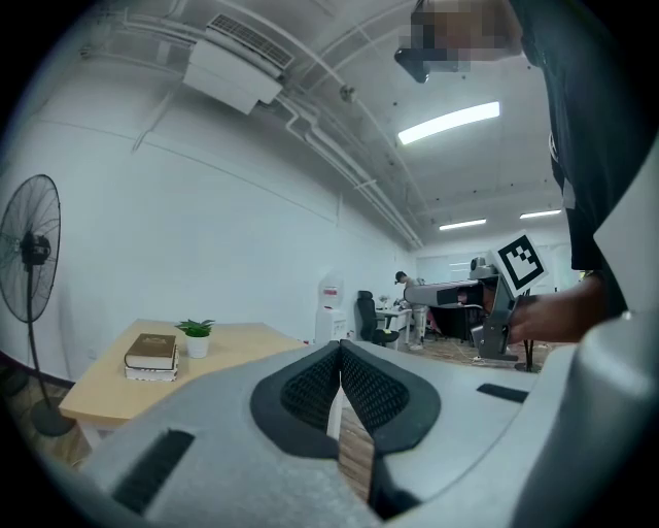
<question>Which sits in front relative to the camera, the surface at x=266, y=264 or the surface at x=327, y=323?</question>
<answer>surface at x=266, y=264</answer>
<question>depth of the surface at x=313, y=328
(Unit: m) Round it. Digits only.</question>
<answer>1.9</answer>
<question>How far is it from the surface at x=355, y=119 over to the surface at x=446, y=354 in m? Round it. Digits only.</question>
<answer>4.2</answer>
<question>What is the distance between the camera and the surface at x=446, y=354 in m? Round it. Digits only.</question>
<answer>2.1</answer>
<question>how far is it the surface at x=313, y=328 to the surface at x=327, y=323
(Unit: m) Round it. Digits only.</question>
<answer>0.2</answer>
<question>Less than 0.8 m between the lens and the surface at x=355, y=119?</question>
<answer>No</answer>
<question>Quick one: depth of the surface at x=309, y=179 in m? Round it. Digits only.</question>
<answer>2.0</answer>
